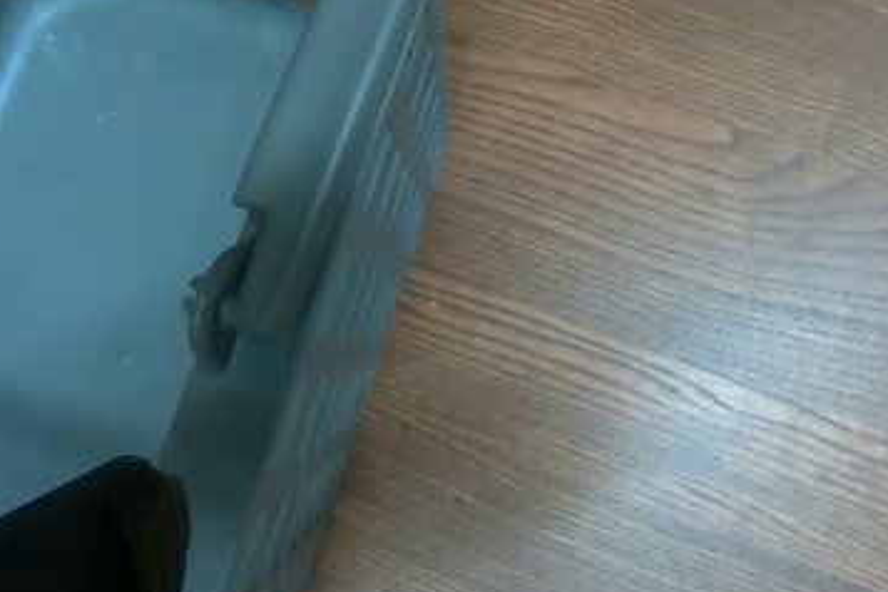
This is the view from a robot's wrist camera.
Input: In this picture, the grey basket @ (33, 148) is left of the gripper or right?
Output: left
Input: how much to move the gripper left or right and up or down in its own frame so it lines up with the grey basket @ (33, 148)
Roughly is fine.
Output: 0.26 meters to the left; 0.07 meters down
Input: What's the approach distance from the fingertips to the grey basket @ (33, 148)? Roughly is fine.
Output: roughly 0.30 meters
